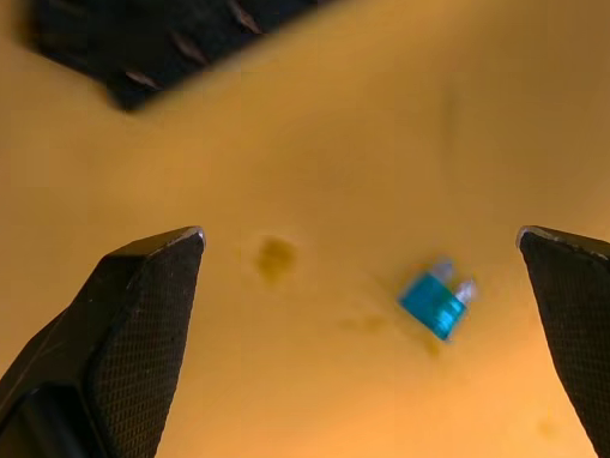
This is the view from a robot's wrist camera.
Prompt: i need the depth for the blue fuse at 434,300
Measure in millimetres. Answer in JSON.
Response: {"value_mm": 138}

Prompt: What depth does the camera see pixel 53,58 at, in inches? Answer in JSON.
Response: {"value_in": 4.4}

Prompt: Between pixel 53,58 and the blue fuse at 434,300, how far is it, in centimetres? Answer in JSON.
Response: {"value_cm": 11.8}

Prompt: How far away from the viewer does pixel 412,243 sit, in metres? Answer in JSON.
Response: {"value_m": 0.136}

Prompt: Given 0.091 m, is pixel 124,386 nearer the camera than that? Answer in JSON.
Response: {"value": true}

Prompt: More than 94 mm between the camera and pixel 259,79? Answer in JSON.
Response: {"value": true}

